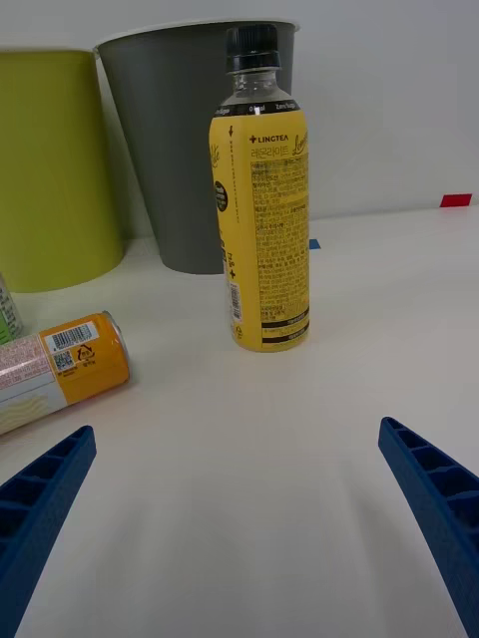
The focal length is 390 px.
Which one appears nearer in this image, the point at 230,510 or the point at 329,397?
the point at 230,510

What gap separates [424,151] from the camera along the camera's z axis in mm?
547

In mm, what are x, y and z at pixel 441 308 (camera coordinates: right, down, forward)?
(174, -10, 332)

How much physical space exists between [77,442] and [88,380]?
0.120 meters

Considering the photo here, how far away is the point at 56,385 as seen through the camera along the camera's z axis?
0.782ft

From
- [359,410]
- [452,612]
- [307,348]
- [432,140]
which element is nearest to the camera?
[452,612]

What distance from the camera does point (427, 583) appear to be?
0.153m

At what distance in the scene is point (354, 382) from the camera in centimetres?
26.1

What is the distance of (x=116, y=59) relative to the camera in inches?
13.43

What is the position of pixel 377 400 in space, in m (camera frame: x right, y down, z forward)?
(0.087, 0.050, 0.244)

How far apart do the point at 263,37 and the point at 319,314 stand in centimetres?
20.7

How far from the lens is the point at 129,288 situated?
0.430 metres

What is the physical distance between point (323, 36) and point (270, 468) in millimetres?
503

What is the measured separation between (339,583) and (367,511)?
3.6 centimetres

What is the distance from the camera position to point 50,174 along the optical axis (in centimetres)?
38.8

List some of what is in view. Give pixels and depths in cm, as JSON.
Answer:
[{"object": "light green bin", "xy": [50, 169], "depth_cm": 38.6}, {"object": "gray bin", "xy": [179, 149], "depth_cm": 36.6}]

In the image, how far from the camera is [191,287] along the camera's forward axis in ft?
1.362

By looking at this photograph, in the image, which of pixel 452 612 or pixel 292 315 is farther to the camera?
pixel 292 315
